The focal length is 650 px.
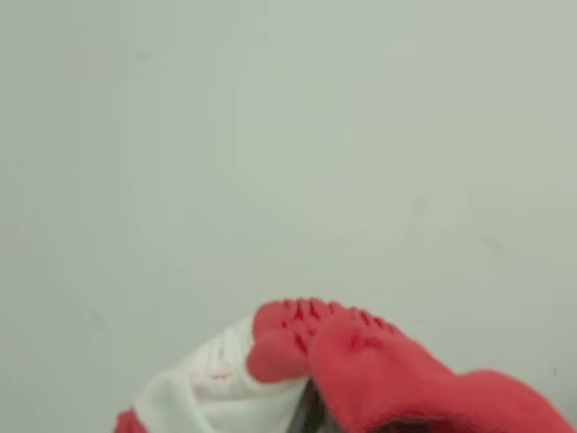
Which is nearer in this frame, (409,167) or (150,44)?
(150,44)

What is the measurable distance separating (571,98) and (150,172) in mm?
448

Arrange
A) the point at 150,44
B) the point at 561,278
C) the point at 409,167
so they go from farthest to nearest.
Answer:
the point at 561,278, the point at 409,167, the point at 150,44

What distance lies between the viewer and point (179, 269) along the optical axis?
2.091 feet

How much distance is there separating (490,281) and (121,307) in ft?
1.361

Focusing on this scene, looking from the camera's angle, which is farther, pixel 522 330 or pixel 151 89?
pixel 522 330

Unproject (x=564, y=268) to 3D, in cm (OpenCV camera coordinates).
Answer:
(33.9, 6.1, 77.2)

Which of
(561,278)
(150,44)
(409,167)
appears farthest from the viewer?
(561,278)

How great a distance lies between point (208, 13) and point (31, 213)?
8.99 inches

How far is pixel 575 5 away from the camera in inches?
26.64

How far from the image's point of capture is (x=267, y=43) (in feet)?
1.984

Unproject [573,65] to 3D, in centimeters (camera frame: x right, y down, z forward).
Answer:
(30.2, -15.9, 69.5)

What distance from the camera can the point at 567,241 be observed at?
0.760 metres

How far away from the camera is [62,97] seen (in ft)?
1.871

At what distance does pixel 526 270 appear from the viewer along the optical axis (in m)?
0.756

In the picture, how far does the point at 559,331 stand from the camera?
31.58 inches

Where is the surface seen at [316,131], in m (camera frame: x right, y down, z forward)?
(0.029, -0.079, 0.638)

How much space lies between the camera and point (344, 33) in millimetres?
620

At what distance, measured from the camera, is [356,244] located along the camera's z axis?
683 mm

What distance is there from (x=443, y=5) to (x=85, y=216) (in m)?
0.384

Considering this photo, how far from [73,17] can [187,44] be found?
9.0cm

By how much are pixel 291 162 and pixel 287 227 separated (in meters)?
0.064
